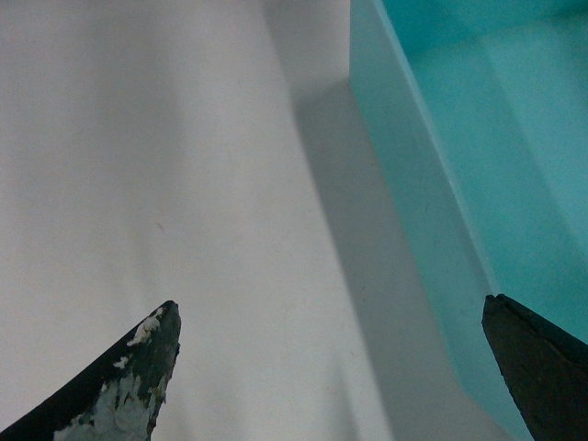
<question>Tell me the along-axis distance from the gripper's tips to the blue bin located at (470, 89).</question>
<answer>18.8 cm</answer>
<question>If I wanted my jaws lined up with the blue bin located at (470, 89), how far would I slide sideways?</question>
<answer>Right 10.6 cm</answer>
